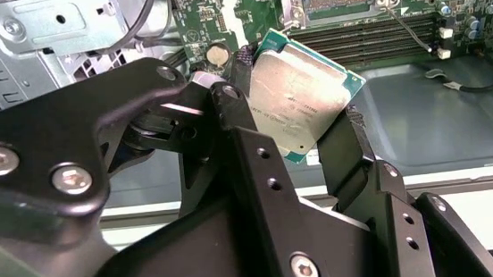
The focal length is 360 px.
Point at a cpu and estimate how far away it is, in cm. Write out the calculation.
Pixel: (296, 95)
Endpoints: (251, 69), (332, 123)
Span in pixels = √((332 − 251)² + (123 − 69)²) = 97 px
Physical span ≈ 4.2 cm
Depth = focal length × physical span / span in pixels = 360 × 4.2 / 97 = 15.6 cm
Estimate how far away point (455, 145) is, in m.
0.246
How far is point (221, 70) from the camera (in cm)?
34.1
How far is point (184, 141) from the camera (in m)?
0.110
